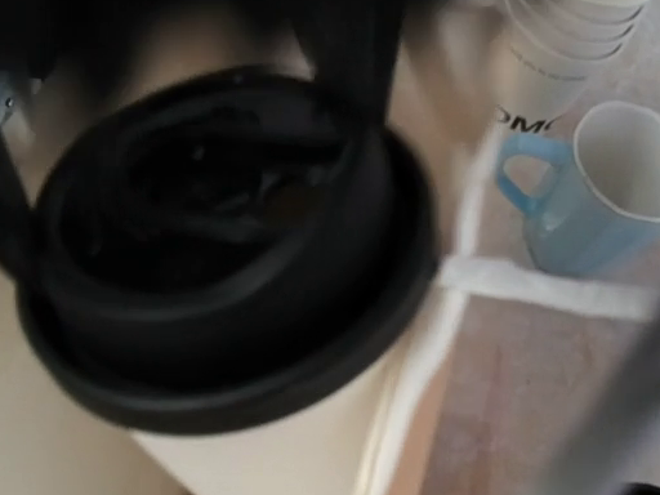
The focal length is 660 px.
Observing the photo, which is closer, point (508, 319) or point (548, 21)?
point (548, 21)

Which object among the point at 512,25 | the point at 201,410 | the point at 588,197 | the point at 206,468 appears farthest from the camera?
the point at 512,25

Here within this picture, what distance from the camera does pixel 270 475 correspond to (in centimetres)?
13.6

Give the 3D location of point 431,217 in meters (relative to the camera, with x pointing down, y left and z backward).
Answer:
(-0.006, -0.019, -0.123)

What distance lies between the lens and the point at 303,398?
0.345 ft

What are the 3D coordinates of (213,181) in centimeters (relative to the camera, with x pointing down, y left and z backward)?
(-1.4, 2.4, -13.3)

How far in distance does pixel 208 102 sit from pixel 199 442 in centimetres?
7.1

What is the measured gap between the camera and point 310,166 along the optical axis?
127 millimetres

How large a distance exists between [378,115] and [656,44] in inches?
21.38

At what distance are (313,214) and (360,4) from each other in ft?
0.126

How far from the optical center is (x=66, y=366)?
0.369 feet

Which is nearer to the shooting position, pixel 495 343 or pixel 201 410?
pixel 201 410

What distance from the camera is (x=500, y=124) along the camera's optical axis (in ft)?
1.579

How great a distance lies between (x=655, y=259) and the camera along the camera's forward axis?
0.460 meters

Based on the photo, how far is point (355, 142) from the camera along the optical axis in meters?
0.116

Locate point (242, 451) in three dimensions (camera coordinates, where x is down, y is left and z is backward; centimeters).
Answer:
(4.0, 1.7, -12.5)

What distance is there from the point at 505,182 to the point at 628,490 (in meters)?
0.206

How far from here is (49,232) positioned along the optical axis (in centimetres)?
11.4

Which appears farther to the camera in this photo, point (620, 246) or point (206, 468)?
point (620, 246)

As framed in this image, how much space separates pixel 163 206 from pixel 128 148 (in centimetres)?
1.9

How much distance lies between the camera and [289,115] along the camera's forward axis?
13.2 cm

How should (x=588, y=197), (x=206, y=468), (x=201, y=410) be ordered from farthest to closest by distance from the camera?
(x=588, y=197)
(x=206, y=468)
(x=201, y=410)

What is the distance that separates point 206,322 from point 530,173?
0.420 m
